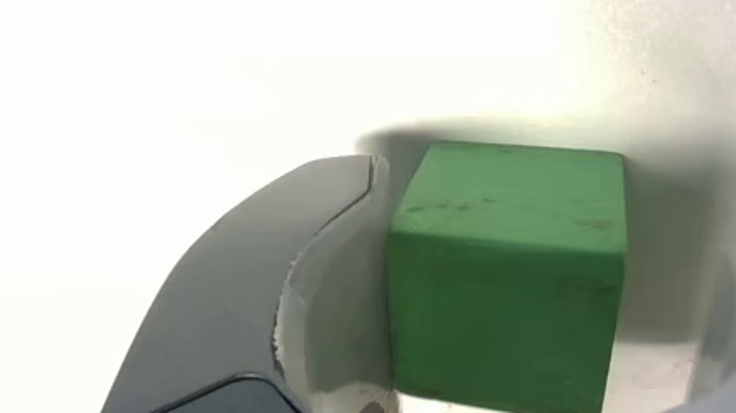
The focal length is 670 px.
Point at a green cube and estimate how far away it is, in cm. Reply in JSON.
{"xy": [509, 279], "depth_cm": 11.3}
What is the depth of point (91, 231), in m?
0.19
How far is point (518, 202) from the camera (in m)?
0.12
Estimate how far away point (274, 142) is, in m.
0.16
